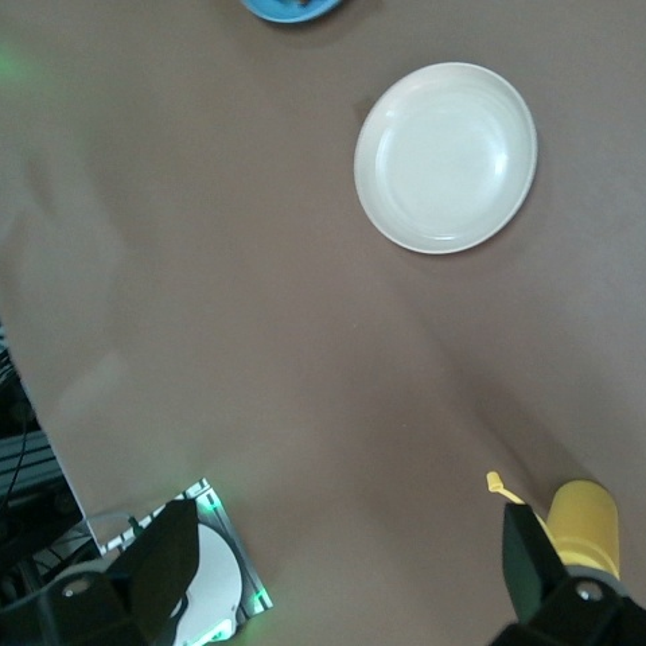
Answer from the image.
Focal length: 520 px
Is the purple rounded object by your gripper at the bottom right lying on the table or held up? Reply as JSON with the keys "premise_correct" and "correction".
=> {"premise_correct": false, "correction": "The rounded object by the gripper at the bottom right is yellow, not purple."}
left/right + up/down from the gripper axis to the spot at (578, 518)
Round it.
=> 17 centimeters to the right / 13 centimeters down.
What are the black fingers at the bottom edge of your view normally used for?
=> They are used for gripping and holding objects.
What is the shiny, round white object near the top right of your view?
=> A white plate
